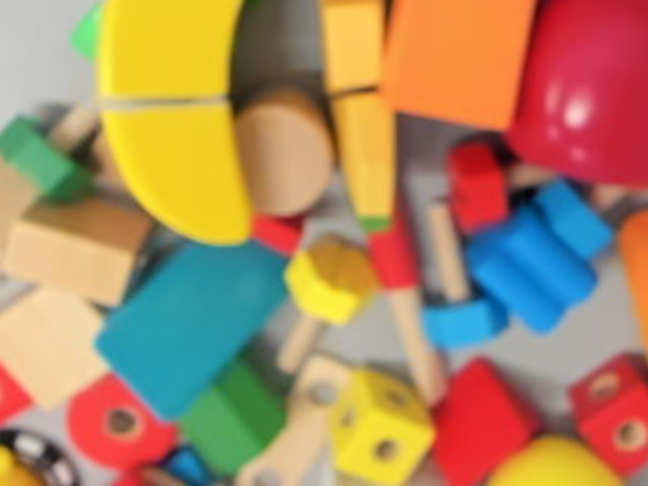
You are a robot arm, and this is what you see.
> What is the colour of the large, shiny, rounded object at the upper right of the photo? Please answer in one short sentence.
The shiny, rounded object is red.
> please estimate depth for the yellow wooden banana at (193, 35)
Roughly 0.338 m from the viewpoint.
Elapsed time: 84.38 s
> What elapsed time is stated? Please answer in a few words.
84.38 seconds
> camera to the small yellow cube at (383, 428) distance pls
It's roughly 0.428 m from the lens.
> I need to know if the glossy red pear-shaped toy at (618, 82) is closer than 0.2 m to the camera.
Nope.
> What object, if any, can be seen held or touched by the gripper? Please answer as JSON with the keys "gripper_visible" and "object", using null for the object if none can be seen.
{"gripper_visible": false, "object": null}
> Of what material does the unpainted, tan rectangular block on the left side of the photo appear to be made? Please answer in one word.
Wood
